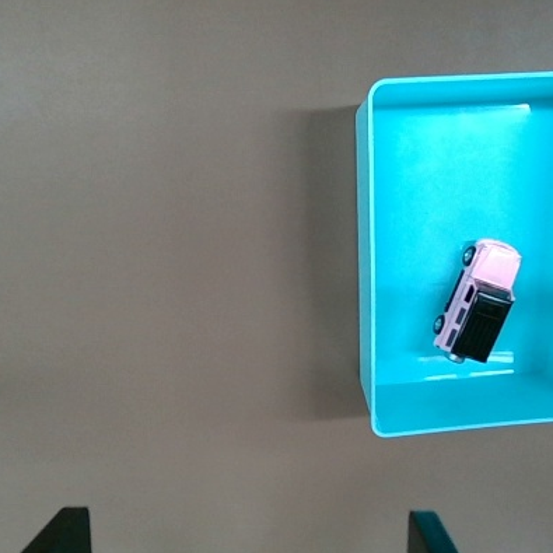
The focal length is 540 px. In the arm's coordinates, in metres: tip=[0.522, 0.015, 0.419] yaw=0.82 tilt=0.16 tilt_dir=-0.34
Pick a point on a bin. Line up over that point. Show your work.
Bin: at (364, 266)
Going straight down, the gripper lands at: (248, 277)
Gap right in the picture ≈ 0.113 m
Gap up in the picture ≈ 0.017 m
Picture right, in the arm's axes = (cos(yaw), sin(yaw)) = (cos(0.82), sin(0.82)) = (0.682, 0.731)
Picture up, in the arm's axes = (-sin(yaw), cos(yaw)) = (-0.731, 0.682)
Move = gap right * picture right + gap up * picture up = 0.113 * (0.682, 0.731) + 0.017 * (-0.731, 0.682) = (0.065, 0.094) m
Target = tip + move = (0.522, 0.015) + (0.065, 0.094) = (0.587, 0.109) m
Length of the move = sqrt(0.065^2 + 0.094^2) = 0.114 m
Already lined up (within 0.02 m)? 0.114 >= 0.02, so no
